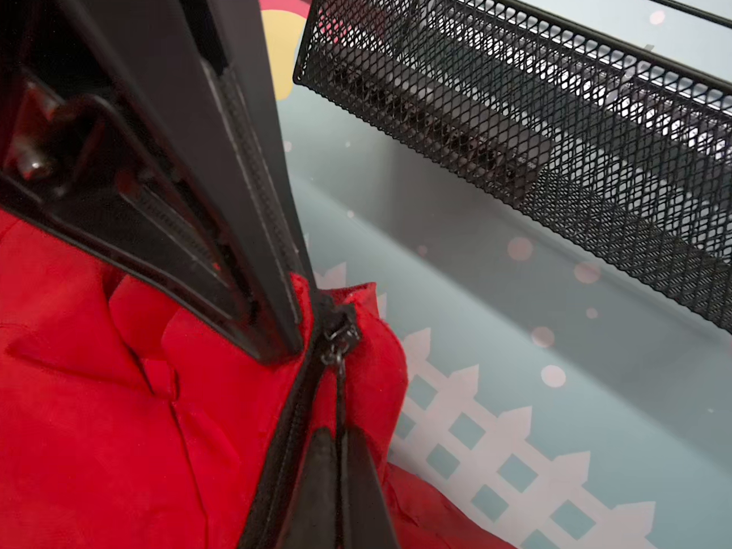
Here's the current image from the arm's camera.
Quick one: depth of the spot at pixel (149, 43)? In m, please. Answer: approximately 0.059 m
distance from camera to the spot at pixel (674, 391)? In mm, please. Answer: approximately 359 mm
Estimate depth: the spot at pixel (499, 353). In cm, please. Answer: approximately 41.2 cm
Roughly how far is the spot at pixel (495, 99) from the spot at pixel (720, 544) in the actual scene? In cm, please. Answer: approximately 42.0 cm
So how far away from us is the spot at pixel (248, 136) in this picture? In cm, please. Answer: approximately 8.2 cm
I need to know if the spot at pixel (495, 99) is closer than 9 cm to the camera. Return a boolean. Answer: false
